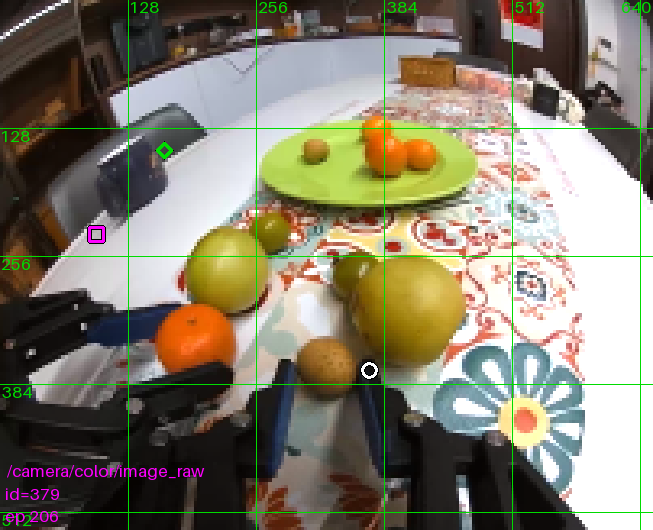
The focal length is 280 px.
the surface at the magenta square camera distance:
29.0 cm
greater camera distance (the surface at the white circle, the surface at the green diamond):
the surface at the green diamond
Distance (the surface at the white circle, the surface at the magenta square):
40.0 cm
